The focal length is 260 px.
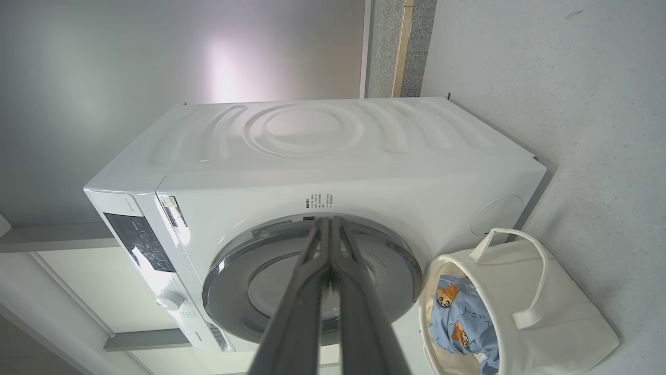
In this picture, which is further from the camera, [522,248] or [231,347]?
[231,347]

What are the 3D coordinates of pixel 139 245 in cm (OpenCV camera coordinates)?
(-36.2, 11.1, 47.7)

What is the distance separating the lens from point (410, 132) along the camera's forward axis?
594mm

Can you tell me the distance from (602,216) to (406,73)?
0.76 meters

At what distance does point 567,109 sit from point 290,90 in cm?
111.6

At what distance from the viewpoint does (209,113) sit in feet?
2.24

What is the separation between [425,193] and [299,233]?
241mm

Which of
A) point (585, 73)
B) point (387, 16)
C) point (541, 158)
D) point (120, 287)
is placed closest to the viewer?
point (585, 73)

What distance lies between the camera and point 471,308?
1.528 ft

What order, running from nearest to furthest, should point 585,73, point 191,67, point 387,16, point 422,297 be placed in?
1. point 585,73
2. point 422,297
3. point 387,16
4. point 191,67

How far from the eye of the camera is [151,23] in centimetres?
106.0

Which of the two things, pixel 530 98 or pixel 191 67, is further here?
pixel 191 67

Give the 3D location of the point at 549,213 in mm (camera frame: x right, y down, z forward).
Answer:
(439, 54, 502)

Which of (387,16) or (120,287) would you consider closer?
(387,16)

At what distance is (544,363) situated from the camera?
0.36 m

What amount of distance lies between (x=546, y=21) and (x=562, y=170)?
29.5 centimetres

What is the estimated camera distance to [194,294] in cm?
57.4

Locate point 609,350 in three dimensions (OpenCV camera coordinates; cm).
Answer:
(43.1, 25.5, 36.6)

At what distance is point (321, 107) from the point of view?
2.358 feet

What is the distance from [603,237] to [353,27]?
3.884ft

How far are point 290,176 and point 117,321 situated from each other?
202.8 centimetres

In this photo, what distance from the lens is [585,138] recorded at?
426 millimetres

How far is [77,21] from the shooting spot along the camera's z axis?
3.329 feet
